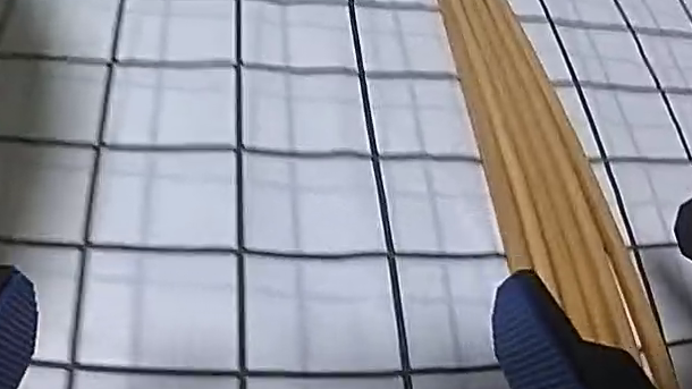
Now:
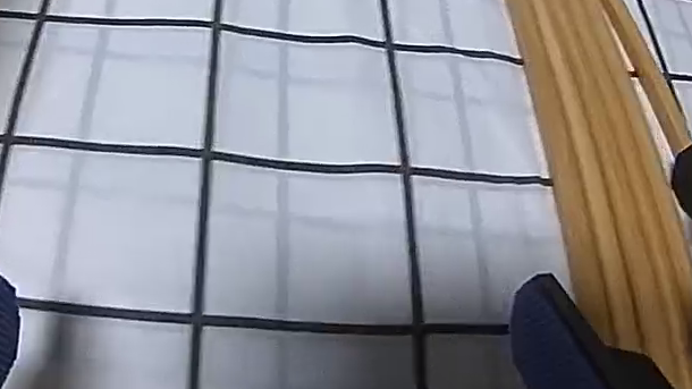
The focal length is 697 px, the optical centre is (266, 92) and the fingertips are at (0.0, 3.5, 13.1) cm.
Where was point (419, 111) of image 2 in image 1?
[401, 208]
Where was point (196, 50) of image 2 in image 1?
[225, 169]
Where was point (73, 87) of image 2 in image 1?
[130, 203]
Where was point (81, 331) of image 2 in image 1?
[157, 388]
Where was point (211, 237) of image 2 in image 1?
[248, 314]
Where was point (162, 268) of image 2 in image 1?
[214, 338]
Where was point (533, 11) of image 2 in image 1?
[490, 116]
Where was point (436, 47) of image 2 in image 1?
[412, 154]
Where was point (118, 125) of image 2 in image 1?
[170, 231]
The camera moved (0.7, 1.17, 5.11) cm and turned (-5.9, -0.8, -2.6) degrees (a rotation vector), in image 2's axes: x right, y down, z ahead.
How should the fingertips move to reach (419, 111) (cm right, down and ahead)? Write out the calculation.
In image 1: (401, 208)
Lens distortion: too large to triangulate
Depth ≈ 17.3 cm
Right of the camera = (x − centre x) × depth / focal length = (419 − 266) × 17.3 / 697 = 3.8 cm
Down from the camera = (y − centre y) × depth / focal length = (111 − 92) × 17.3 / 697 = 0.5 cm
Offset = (right, down, depth) − fingertips = (3.8, 0.5, 17.3) − (0.0, 3.5, 13.1) = (3.8, -3.0, 4.2) cm
Between the fingers? no
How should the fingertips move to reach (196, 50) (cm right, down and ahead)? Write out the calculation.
In image 1: (225, 169)
Lens distortion: small
With the camera's turn undone = (225, 169) rotated by (5.9, 0.8, 2.6) degrees = (233, 95)
Disparity in y = 95 − 50 = 45 px
Pixels from centre = 95 − 92 = 3 px
Depth = (focal length × move down − pixels from centre × move ahead) / disparity = (697 × 1.17 − 3 × 5.11) / 45 = (815.49 − 15.33) / 45 = 800.16 / 45 = 17.8 cm
Right of the camera = (x − centre x) × depth / focal length = (196 − 266) × 17.8 / 697 = -1.8 cm
Down from the camera = (y − centre y) × depth / focal length = (50 − 92) × 17.8 / 697 = -1.1 cm
Offset = (right, down, depth) − fingertips = (-1.8, -1.1, 17.8) − (0.0, 3.5, 13.1) = (-1.8, -4.6, 4.7) cm
Between the fingers? no
